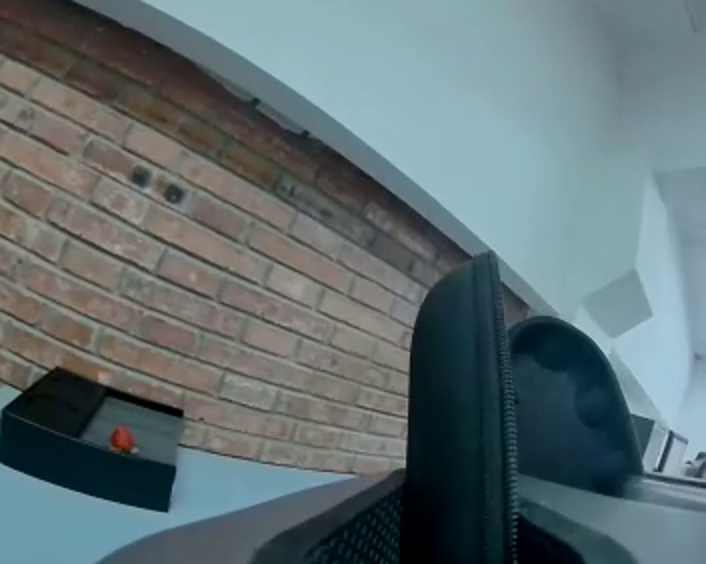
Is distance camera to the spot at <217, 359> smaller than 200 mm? No
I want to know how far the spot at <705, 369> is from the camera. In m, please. Around 2.158 m
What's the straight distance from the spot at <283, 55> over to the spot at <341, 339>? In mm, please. Around 576 mm
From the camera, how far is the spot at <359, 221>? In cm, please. Around 70.6 cm
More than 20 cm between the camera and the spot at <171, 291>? Yes
